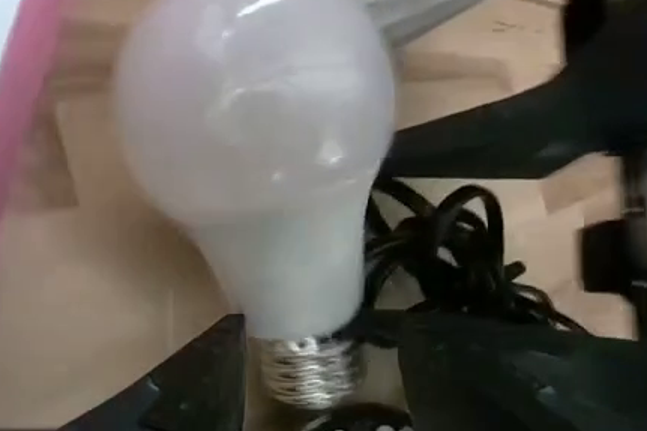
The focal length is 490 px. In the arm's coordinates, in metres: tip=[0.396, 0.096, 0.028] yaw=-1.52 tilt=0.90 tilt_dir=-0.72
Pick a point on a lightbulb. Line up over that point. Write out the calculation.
Lightbulb: pixel (260, 143)
Going straight down, the gripper lands at: (304, 338)
Gap right in the picture ~ -0.028 m
Gap up in the picture ~ 0.032 m
Picture right, in the arm's axes = (cos(yaw), sin(yaw)) = (cos(-1.52), sin(-1.52)) = (0.051, -0.999)
Picture up, in the arm's axes = (-sin(yaw), cos(yaw)) = (0.999, 0.051)
Move = gap right * picture right + gap up * picture up = -0.028 * (0.051, -0.999) + 0.032 * (0.999, 0.051) = (0.031, 0.030) m
Goal = tip + move = (0.396, 0.096) + (0.031, 0.030) = (0.427, 0.126) m
Distance to move = sqrt(0.031**2 + 0.030**2) = 0.043 m
Already lined up (within 0.02 m)? 0.043 >= 0.02, so no
